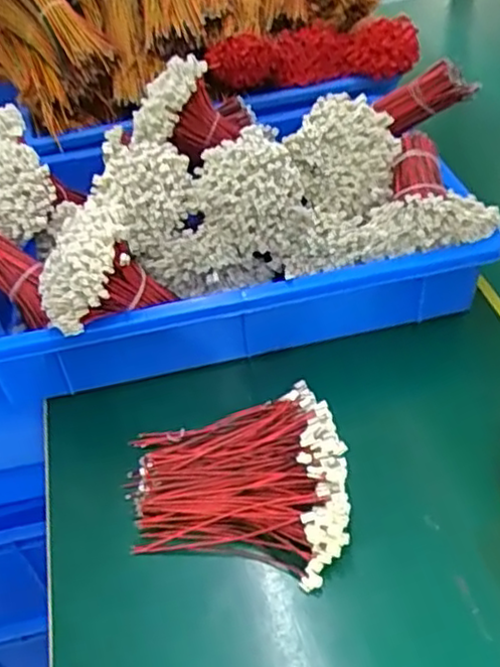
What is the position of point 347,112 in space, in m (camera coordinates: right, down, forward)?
(0.084, -0.190, 0.610)

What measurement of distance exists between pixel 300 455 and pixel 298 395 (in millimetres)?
70

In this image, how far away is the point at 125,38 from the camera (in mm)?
748

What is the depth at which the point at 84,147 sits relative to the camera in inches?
28.45

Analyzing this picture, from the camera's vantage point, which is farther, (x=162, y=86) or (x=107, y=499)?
(x=162, y=86)

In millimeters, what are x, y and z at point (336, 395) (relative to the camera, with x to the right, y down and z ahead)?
(71, 51, 568)

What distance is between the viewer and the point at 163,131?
0.60 metres

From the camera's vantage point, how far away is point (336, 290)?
1.813 ft

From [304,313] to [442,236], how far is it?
12.8 centimetres

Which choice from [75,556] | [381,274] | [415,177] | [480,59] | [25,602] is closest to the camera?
[75,556]

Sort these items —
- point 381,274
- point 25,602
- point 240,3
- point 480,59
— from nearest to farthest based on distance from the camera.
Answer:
point 381,274, point 240,3, point 25,602, point 480,59

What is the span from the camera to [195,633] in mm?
422

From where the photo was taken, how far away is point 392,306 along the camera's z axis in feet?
1.92

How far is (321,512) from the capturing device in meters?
0.43

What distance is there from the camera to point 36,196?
57.2 cm

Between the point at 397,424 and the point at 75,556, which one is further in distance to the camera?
the point at 397,424

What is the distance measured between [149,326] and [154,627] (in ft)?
0.70

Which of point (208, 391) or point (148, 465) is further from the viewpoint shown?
point (208, 391)

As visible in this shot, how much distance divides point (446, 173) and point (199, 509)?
0.39 metres

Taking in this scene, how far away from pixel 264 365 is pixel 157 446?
4.77 inches

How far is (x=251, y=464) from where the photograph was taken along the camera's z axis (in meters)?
0.47

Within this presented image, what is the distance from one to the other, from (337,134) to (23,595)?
73.2 centimetres

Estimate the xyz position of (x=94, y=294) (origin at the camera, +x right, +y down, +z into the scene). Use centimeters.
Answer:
(-10.7, -2.7, 47.7)
